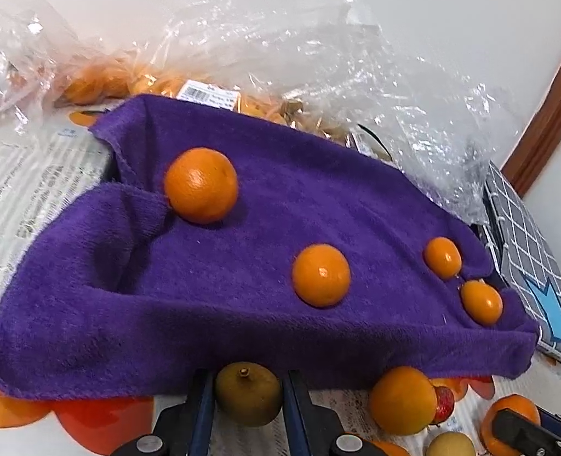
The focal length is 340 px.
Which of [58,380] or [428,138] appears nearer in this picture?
[58,380]

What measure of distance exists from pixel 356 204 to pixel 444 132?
0.180m

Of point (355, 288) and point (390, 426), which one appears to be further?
point (355, 288)

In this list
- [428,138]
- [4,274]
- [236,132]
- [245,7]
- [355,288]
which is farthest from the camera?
[428,138]

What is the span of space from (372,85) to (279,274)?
0.291 metres

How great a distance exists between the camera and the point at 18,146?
0.633 feet

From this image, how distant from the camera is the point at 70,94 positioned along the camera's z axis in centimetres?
25.8

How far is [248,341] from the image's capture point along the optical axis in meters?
0.115

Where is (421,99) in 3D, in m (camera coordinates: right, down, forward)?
(0.168, -0.159, 0.357)

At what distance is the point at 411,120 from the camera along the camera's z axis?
1.217 ft

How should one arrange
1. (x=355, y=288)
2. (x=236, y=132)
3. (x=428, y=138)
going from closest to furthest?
(x=355, y=288)
(x=236, y=132)
(x=428, y=138)

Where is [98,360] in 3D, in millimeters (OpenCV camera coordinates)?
(-62, 43, 96)

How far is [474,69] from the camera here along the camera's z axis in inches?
18.74

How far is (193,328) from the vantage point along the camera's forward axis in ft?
0.347

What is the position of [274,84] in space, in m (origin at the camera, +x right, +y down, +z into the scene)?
(-0.004, -0.166, 0.363)

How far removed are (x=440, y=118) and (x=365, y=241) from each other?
0.218 m

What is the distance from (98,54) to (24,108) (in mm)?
118

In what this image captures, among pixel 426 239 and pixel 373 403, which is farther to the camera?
pixel 426 239

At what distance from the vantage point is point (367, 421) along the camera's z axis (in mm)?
141

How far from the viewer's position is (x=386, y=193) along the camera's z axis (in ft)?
1.101

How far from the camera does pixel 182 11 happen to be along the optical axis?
0.304 metres

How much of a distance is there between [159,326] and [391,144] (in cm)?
31.9

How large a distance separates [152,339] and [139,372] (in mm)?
16
